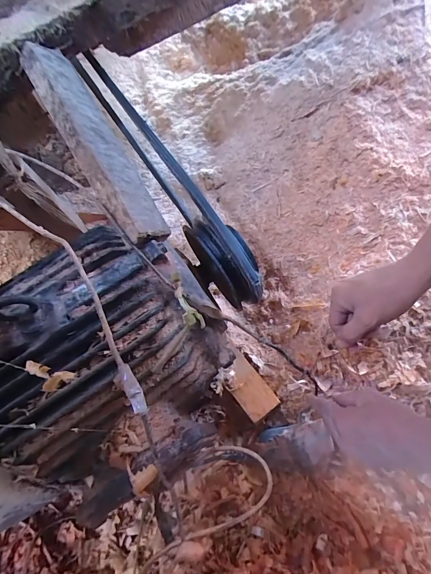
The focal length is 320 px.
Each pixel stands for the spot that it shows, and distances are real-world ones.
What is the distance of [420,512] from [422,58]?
72.3 centimetres

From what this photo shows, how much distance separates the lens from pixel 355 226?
1.829 feet

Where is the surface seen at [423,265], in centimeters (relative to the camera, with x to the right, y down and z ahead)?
(22.0, -2.3, 33.9)

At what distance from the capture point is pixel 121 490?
0.318 metres

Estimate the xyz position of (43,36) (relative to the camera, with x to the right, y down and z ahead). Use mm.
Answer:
(-210, -306, 389)

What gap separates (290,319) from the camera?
559mm

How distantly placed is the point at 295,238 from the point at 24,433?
1.657ft

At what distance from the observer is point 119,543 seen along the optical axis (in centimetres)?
45.1

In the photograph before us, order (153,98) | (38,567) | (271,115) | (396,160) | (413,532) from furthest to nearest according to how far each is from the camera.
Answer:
1. (153,98)
2. (271,115)
3. (396,160)
4. (38,567)
5. (413,532)

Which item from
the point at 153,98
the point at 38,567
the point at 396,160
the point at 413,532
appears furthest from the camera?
the point at 153,98

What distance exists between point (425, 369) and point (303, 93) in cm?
51.6

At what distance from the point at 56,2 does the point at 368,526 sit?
725 mm

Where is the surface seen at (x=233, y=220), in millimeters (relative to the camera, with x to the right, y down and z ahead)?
(36, -137, 655)

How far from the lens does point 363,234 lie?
549 mm

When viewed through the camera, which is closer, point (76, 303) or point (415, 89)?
point (76, 303)

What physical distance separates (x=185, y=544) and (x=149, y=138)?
0.454 meters

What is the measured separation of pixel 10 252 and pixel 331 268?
0.602 meters

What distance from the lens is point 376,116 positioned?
0.570 metres

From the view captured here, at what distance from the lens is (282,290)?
0.591 meters

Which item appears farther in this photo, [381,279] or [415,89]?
[415,89]

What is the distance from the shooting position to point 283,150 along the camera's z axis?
63.7 cm

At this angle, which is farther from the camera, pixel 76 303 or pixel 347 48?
pixel 347 48

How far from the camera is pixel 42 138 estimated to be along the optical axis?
1.711ft
